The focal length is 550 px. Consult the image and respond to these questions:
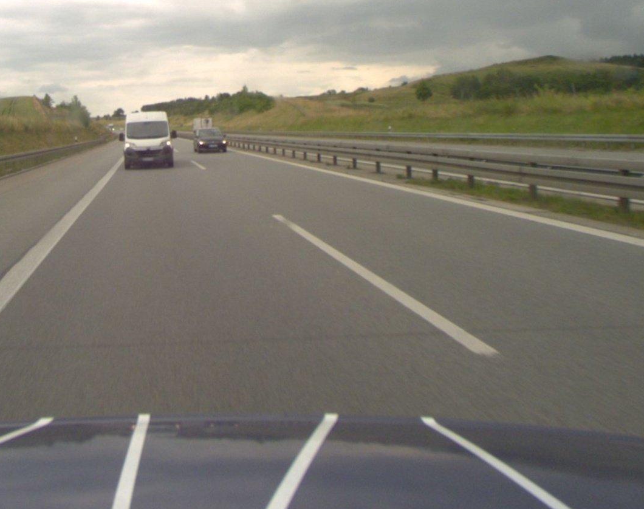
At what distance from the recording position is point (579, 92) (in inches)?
1591

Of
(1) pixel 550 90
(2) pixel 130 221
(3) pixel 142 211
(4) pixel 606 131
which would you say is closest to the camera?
(2) pixel 130 221

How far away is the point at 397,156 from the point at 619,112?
21.6m

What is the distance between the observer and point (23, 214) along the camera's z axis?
34.3 feet

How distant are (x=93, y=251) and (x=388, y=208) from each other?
605 cm

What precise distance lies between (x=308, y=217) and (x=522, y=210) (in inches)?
150

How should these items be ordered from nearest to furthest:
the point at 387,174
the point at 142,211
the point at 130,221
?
1. the point at 130,221
2. the point at 142,211
3. the point at 387,174

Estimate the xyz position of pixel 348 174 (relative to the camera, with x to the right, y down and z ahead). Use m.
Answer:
(0.64, -2.42, 17.83)

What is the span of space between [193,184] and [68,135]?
4203 centimetres

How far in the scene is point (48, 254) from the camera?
7094mm

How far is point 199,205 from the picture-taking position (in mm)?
11841

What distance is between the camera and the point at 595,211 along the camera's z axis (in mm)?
11899

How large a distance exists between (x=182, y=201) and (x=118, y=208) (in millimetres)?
1558

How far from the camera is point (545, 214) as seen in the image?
36.6 feet

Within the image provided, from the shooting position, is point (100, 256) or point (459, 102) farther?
point (459, 102)

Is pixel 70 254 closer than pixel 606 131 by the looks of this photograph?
Yes

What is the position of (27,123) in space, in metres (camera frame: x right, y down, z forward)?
(-21.63, -9.10, 36.31)

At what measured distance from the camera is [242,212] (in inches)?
428

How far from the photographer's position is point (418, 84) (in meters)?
66.5

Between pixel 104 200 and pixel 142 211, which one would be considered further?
pixel 104 200

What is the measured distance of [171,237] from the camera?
8417mm

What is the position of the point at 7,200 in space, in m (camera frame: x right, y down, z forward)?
(-7.94, -1.13, 12.65)

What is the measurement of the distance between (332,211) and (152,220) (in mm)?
3427
